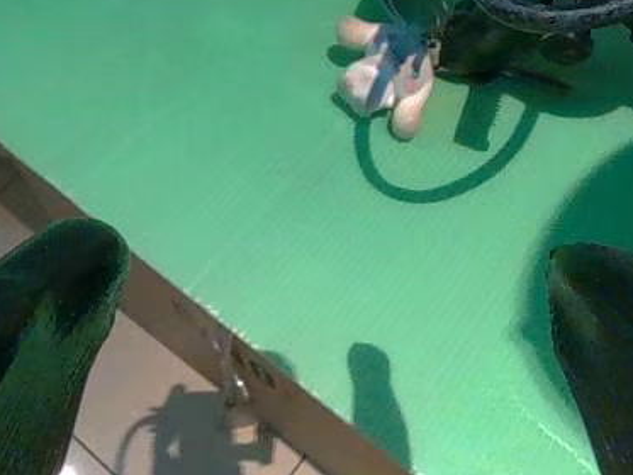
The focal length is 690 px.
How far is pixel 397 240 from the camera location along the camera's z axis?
9.59 inches

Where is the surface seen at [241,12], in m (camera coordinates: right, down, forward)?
(-0.032, -0.096, 0.290)

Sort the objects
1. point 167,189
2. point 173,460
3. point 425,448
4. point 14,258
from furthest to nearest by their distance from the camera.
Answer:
point 173,460 → point 167,189 → point 425,448 → point 14,258

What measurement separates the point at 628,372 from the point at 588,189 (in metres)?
0.183

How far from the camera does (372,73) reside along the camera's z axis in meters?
0.262

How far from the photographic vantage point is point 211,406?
0.746 meters

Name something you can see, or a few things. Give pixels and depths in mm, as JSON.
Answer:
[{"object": "keys", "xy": [389, 70], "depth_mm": 264}]

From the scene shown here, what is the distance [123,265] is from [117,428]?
2.234 feet

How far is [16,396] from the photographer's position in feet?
0.221

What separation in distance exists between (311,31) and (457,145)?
0.258 feet

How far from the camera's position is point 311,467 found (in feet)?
2.381

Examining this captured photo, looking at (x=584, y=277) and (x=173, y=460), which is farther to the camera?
(x=173, y=460)

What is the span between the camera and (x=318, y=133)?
0.263 metres

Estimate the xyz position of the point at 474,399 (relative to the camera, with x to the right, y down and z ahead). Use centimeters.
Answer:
(4.8, 5.0, 22.0)

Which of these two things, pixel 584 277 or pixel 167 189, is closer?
pixel 584 277

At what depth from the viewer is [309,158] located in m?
0.258

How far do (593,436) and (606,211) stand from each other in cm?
17.2

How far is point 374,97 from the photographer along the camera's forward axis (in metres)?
0.261
